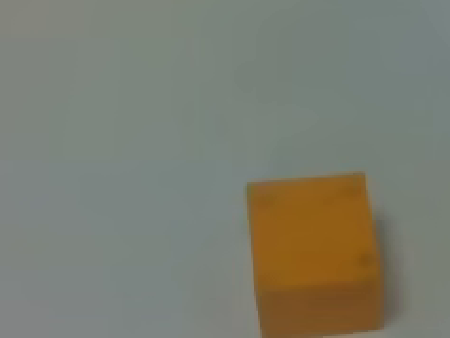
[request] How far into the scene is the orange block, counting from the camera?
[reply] ~35.8 cm
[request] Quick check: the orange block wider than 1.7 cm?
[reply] yes
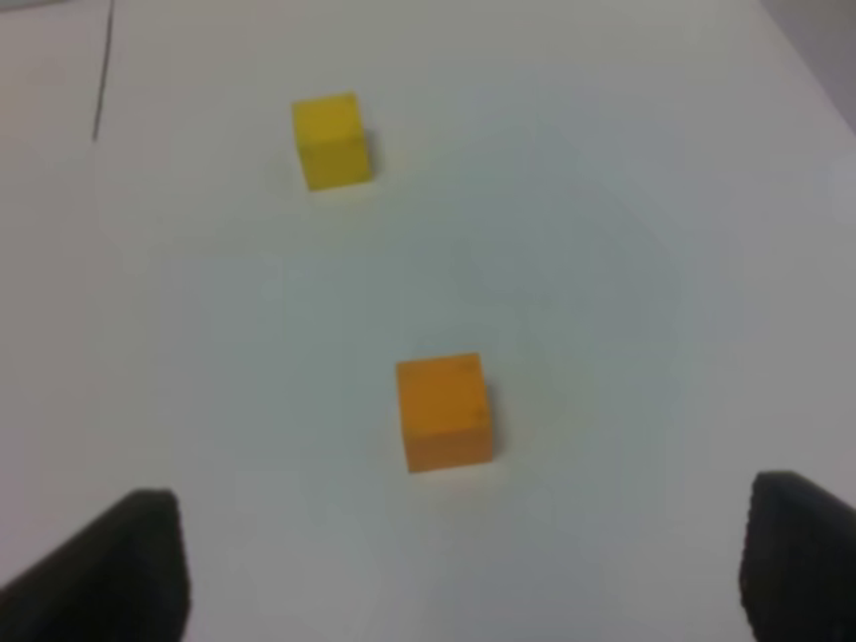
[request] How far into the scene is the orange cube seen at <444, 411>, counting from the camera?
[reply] ~32.3 cm
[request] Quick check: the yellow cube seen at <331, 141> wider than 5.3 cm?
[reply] no
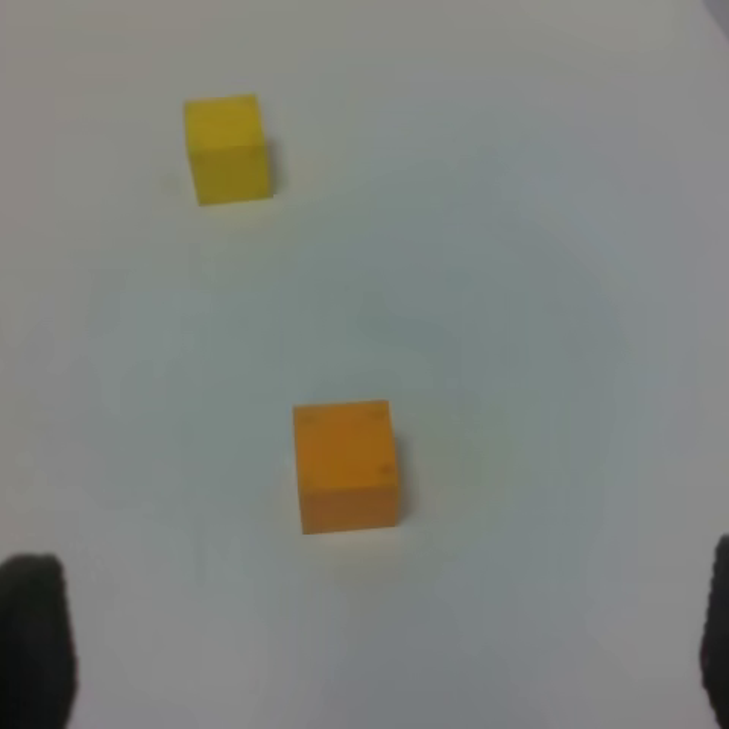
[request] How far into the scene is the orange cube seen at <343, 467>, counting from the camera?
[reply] ~35.8 cm
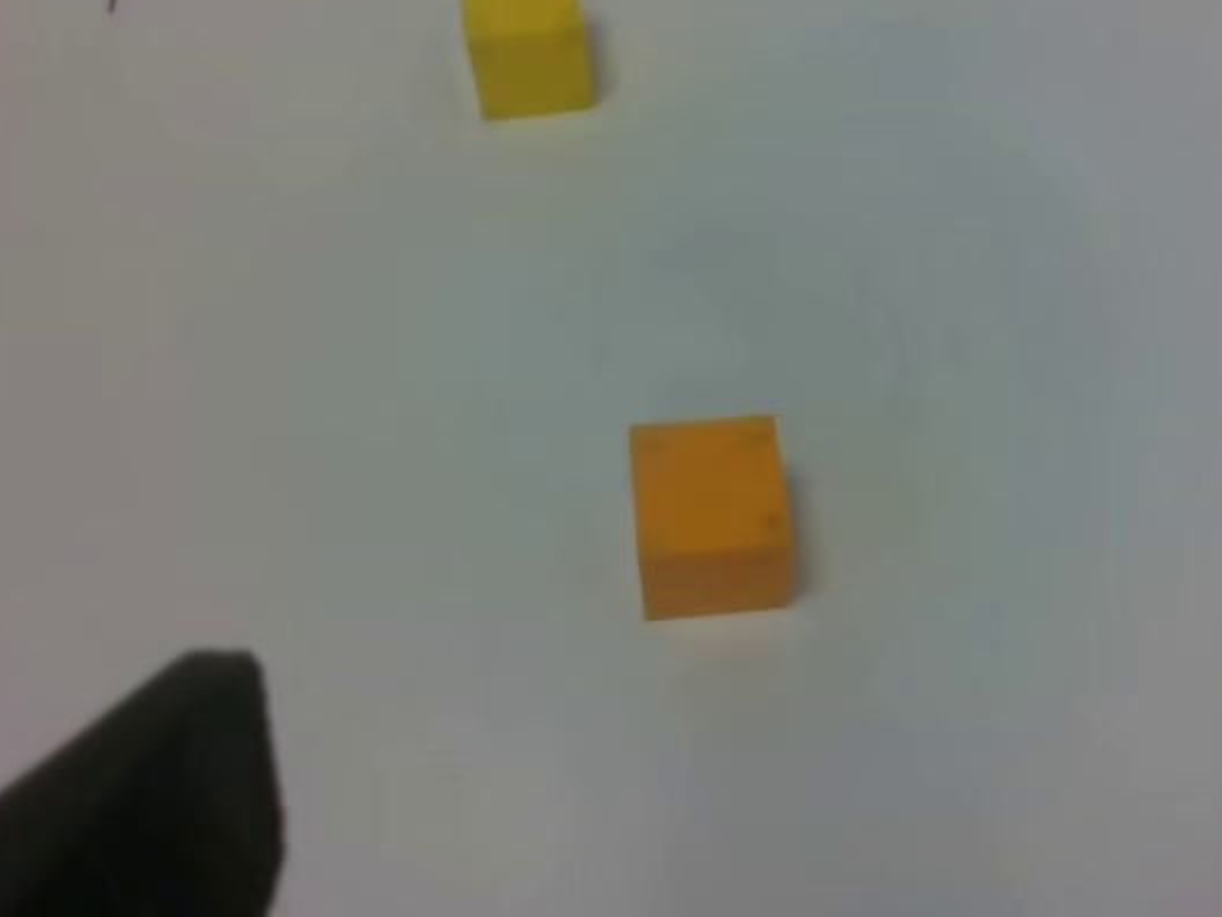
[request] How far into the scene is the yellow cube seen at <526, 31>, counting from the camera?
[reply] ~46.8 cm
